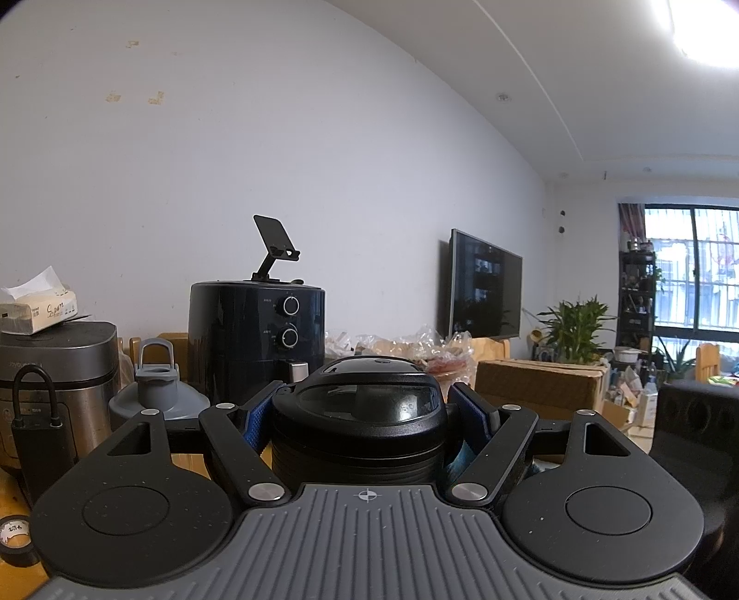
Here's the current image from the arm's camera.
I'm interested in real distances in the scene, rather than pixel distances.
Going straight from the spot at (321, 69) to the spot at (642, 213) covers 3.331 m.
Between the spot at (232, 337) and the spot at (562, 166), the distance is 3.223 m.
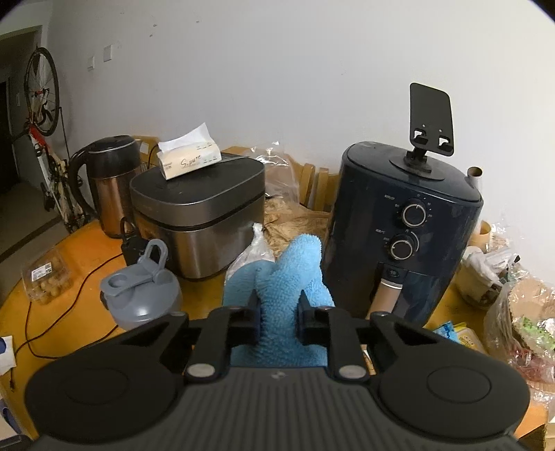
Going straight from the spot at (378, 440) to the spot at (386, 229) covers 0.347 m.
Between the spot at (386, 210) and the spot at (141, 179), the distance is 0.471 m.
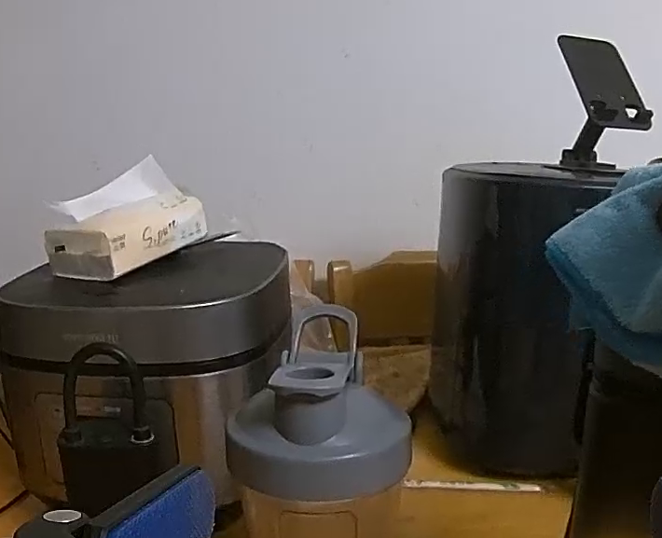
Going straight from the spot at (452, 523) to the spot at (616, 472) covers 0.258 m.
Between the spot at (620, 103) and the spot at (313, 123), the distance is 0.494 m.
